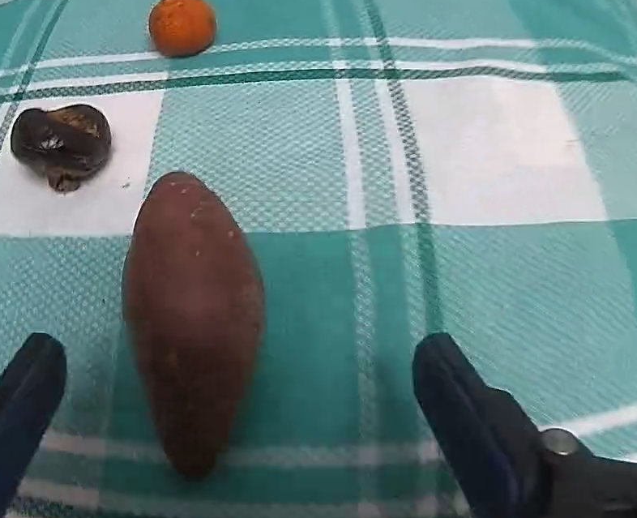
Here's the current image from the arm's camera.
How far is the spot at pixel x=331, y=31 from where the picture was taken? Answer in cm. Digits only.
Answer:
22.2
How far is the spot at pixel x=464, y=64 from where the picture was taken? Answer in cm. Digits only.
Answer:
21.2
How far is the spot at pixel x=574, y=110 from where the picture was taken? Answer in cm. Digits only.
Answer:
20.1
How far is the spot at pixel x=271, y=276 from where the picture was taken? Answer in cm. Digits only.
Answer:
16.1
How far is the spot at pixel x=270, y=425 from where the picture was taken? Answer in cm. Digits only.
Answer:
13.8
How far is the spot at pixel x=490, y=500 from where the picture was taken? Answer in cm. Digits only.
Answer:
7.7
